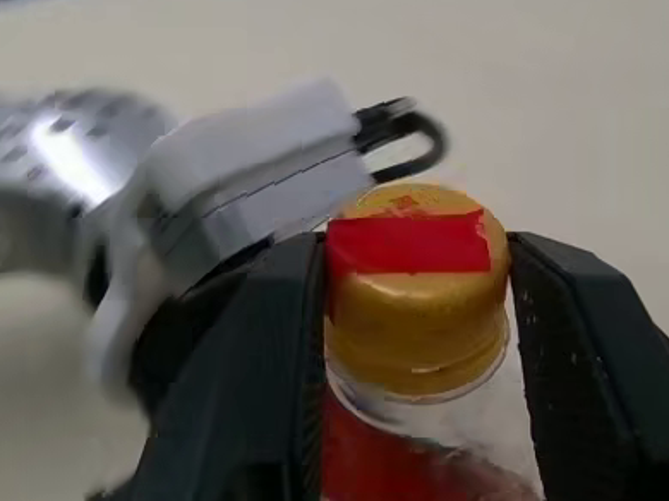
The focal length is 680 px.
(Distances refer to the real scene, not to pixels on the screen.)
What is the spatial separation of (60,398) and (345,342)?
8.62 inches

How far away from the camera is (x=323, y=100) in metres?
0.143

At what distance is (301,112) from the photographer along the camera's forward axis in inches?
5.49

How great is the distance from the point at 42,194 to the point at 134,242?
0.063 m

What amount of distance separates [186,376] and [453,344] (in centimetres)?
3.8

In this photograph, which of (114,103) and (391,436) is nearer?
(391,436)

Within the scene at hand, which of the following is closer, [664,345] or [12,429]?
[664,345]

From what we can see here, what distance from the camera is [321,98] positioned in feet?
0.470

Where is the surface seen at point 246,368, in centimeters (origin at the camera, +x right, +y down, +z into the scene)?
(-0.9, 1.1, 6.8)

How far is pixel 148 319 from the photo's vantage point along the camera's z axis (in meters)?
0.176

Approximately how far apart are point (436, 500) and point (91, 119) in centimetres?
16.9

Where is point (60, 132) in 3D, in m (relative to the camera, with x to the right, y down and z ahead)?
(-0.088, -0.038, 0.217)

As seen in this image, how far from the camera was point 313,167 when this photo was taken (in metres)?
0.140

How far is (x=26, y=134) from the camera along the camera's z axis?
0.217m

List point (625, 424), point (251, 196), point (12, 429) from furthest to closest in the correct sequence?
point (12, 429), point (251, 196), point (625, 424)

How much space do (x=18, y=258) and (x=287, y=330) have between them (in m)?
0.189

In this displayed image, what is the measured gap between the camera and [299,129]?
13.7 cm

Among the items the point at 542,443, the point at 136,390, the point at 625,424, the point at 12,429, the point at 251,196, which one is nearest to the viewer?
the point at 625,424

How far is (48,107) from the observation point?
22.6 centimetres

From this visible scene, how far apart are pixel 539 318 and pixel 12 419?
0.247 meters

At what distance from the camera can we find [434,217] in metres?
0.099

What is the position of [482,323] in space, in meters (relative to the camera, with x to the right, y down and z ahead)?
(0.020, 0.010, 0.092)

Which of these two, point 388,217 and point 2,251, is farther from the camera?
point 2,251
